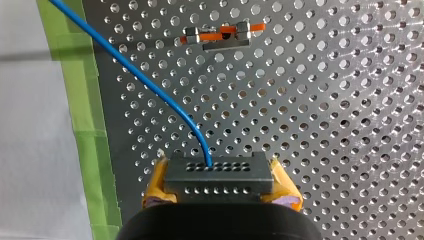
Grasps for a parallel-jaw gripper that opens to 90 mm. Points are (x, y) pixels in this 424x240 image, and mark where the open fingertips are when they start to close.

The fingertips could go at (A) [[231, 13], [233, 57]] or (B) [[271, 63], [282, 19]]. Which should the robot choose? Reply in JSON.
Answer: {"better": "A", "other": "misses"}

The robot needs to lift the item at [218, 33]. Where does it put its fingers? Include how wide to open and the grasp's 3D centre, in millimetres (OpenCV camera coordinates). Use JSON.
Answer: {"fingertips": [[220, 14], [224, 60]], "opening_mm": 43, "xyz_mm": [9, -89, 296]}

